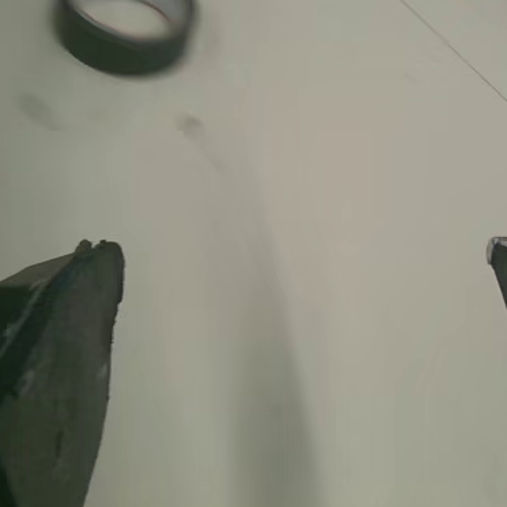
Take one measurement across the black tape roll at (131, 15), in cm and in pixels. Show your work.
Physical size ≈ 4.8 cm
Edge pixels: (57, 4), (192, 24)
Size in pixels = √((192 - 57)² + (24 - 4)²) = 136 px
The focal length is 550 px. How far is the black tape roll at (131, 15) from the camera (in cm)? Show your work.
Distance = focal length · physical size / size in pixels = 550 · 4.8 / 136 = 19.4 cm
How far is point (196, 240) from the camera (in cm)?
17.1
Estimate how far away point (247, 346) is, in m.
0.157
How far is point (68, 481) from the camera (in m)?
0.068
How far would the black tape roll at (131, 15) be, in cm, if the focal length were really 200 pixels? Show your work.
Distance = focal length · physical size / size in pixels = 200 · 4.8 / 136 = 7.1 cm
